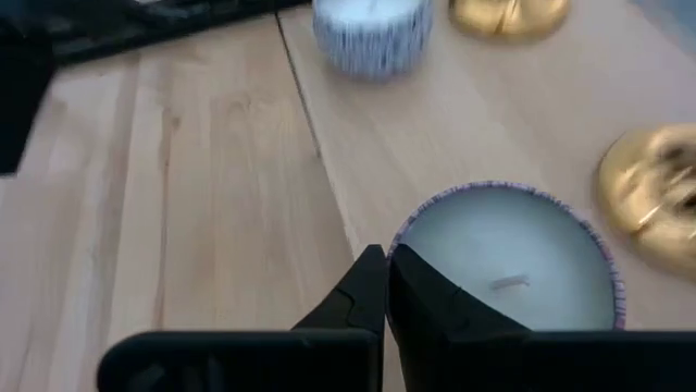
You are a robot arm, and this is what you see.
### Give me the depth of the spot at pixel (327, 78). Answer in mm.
about 201 millimeters

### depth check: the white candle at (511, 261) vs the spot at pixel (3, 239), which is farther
the spot at pixel (3, 239)

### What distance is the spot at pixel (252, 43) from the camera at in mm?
about 452 millimeters

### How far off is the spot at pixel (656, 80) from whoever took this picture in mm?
about 173 millimeters

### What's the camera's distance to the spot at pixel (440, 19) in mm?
about 213 millimeters

